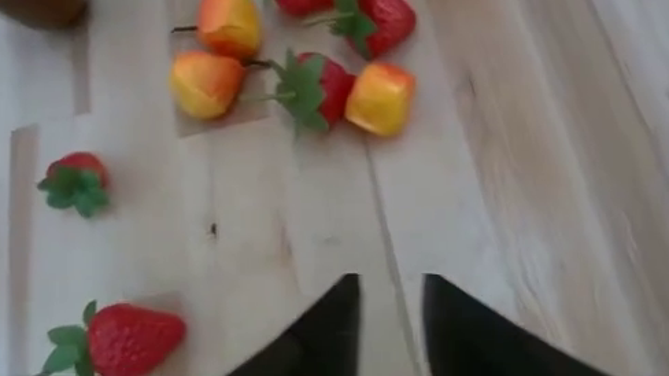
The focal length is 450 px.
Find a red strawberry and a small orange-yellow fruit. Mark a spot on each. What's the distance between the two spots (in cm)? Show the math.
Red strawberry: pixel (73, 184), depth ≈ 19.6 cm
Small orange-yellow fruit: pixel (207, 74), depth ≈ 19.6 cm
Difference across the image ≈ 7.7 cm
Depth difference = 19.6 − 19.6 = 0.0 cm
Straight-line distance = √(difference across the image² + depth difference²) = √(7.7² + 0.0²) = 7.7 cm
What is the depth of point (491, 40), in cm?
21.5
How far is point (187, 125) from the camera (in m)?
0.218
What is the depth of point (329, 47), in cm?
22.2
